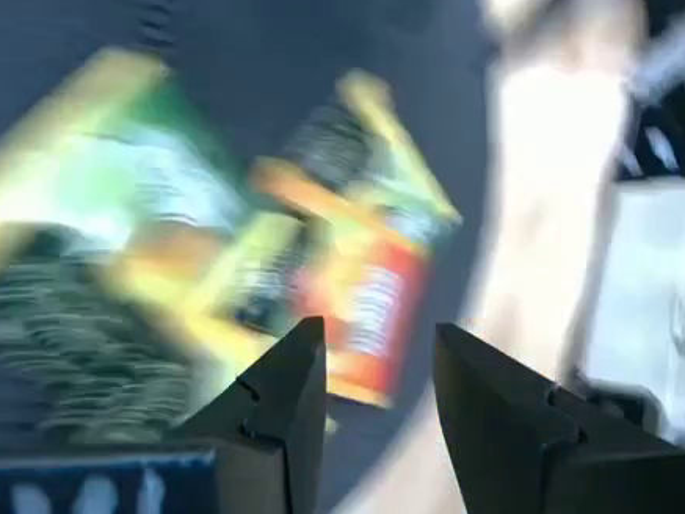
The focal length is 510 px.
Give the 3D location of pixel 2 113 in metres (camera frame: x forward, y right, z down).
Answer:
(0.113, -0.077, -0.032)

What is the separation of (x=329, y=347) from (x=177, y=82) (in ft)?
0.321

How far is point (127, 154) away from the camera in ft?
0.434

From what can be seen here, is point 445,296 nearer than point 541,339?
Yes

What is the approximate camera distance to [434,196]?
0.226 m

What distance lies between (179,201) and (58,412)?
61mm

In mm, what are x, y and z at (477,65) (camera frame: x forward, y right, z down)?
(262, 70, -100)

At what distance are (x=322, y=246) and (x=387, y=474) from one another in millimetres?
97

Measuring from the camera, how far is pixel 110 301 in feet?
0.416

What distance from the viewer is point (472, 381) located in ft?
0.259

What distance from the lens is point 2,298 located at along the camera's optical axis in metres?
0.111

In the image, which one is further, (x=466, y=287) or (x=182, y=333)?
(x=466, y=287)

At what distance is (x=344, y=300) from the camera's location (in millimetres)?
183

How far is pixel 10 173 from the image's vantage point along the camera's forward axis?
0.113 meters

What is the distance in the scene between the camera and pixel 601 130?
1.282ft

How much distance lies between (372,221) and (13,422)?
12.9 cm

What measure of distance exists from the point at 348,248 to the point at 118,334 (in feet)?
0.282

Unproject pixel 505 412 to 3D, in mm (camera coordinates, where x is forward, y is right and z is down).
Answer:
(69, 22, 21)

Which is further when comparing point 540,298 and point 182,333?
point 540,298

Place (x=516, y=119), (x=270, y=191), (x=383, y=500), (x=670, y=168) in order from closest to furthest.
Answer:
1. (x=270, y=191)
2. (x=383, y=500)
3. (x=516, y=119)
4. (x=670, y=168)

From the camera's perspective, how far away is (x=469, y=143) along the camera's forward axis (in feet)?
0.834

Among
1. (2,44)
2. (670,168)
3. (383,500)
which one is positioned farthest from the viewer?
(670,168)

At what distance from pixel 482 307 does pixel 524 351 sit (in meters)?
0.051
